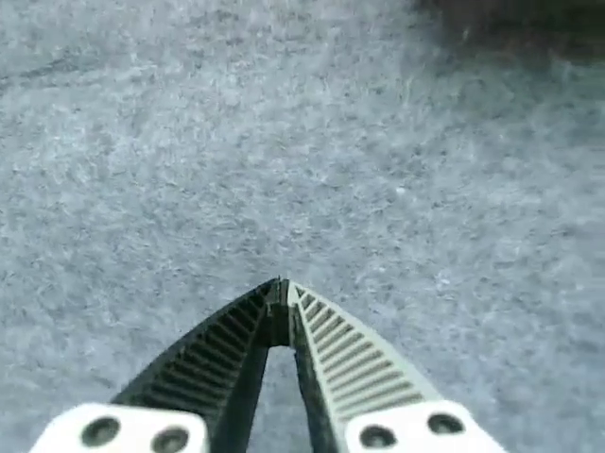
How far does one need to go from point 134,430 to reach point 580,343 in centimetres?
12.4

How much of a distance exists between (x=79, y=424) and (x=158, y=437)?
0.013 m

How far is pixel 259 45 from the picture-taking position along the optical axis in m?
0.144

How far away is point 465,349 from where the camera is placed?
12.9 cm

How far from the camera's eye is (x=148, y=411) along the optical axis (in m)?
0.074

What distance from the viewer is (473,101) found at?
0.438 ft

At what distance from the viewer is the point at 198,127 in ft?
0.474

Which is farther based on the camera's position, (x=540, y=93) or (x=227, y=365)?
(x=540, y=93)

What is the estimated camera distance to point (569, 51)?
0.429 feet

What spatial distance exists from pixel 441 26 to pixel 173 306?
0.124m

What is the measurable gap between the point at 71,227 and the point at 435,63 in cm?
13.2

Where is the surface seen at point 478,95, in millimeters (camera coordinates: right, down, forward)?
(57, -39, 133)

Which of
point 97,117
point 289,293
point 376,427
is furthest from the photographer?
point 97,117

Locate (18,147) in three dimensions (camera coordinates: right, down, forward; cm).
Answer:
(-9.8, -2.6, 15.2)

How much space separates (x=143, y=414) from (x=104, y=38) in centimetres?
13.0

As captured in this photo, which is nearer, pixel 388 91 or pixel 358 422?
pixel 358 422

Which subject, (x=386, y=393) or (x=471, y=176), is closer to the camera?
(x=386, y=393)

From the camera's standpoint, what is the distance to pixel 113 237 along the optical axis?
0.477 ft

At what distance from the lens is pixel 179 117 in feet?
0.477

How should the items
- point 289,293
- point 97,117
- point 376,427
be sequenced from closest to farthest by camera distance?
1. point 376,427
2. point 289,293
3. point 97,117

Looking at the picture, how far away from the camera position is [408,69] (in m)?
0.137

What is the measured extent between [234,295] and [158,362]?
0.050 metres

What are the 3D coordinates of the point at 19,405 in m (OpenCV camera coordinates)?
(-0.093, 0.063, 0.145)
